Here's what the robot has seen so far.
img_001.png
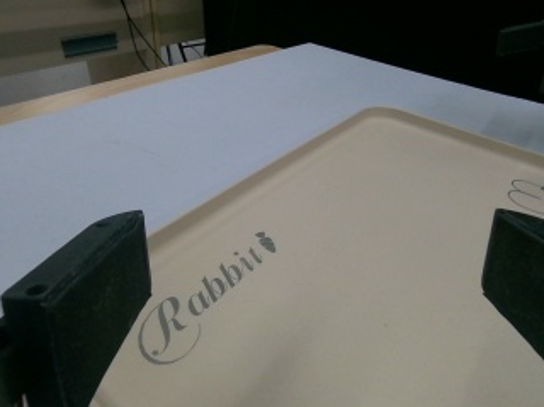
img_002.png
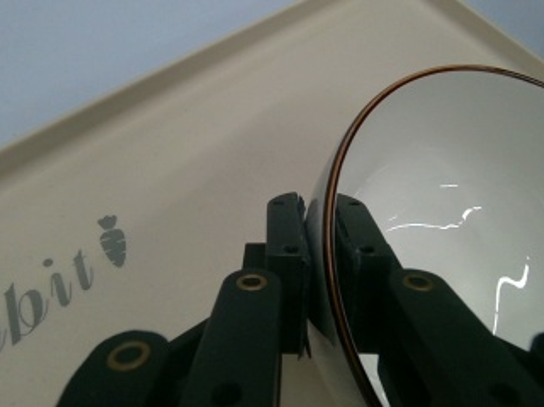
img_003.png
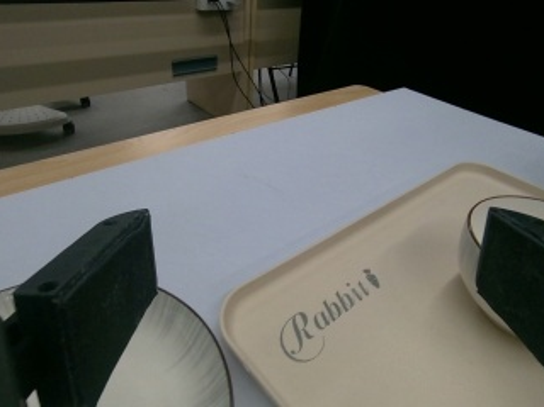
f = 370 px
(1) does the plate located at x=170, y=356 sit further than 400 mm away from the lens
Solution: no
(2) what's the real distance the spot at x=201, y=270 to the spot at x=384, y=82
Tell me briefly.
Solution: Just about 1103 mm.
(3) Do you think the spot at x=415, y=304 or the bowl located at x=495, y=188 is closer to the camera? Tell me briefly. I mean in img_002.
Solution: Closer: the spot at x=415, y=304
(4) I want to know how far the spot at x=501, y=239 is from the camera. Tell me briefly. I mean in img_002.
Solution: About 117 mm.
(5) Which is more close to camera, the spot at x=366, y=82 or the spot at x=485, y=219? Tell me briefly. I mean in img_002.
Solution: Going with the spot at x=485, y=219.
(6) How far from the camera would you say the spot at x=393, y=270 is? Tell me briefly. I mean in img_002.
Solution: 71 mm.
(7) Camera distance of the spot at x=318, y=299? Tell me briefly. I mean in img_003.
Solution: That's 265 mm.
